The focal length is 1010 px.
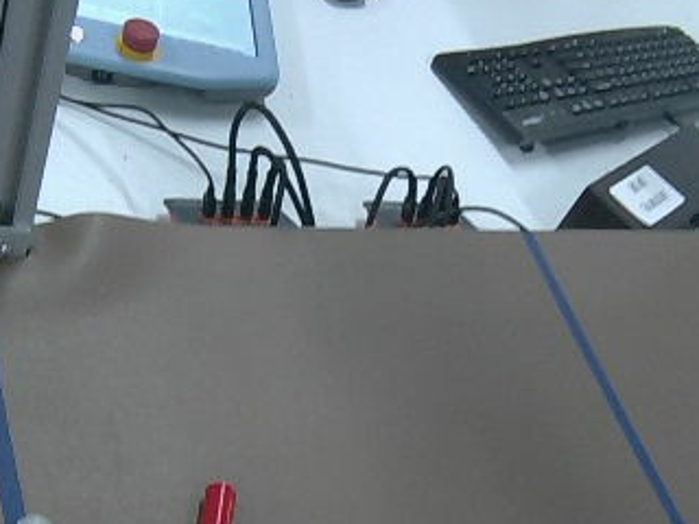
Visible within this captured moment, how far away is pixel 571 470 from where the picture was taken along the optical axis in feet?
2.063

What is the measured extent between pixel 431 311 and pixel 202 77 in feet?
1.060

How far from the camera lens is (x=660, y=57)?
4.084 feet

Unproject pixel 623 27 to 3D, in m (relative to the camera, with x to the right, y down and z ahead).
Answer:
(0.350, -0.298, 1.317)

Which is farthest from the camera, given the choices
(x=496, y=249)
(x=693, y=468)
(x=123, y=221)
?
(x=496, y=249)

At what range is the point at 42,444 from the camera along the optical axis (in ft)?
1.663

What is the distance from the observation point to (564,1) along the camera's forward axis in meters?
1.299

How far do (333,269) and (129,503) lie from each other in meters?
0.227

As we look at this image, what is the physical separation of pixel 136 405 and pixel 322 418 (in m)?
0.107

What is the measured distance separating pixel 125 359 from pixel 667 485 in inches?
14.03

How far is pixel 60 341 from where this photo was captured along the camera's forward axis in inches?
21.75

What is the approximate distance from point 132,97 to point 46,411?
1.346 feet

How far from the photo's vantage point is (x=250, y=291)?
24.76 inches

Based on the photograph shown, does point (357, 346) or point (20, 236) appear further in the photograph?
point (357, 346)

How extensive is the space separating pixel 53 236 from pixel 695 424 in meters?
0.448

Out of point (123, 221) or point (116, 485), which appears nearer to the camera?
point (116, 485)

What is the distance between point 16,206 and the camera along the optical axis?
0.547 metres

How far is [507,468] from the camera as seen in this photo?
60.9 cm

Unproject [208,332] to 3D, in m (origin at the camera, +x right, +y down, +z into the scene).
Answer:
(-0.082, 0.042, 0.596)

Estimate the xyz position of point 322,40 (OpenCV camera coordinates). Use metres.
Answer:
(-0.027, -0.220, 1.038)

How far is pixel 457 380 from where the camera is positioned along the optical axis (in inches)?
25.33

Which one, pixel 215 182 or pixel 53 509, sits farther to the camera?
pixel 215 182

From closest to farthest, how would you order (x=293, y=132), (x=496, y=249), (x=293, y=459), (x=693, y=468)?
(x=293, y=459) → (x=693, y=468) → (x=496, y=249) → (x=293, y=132)
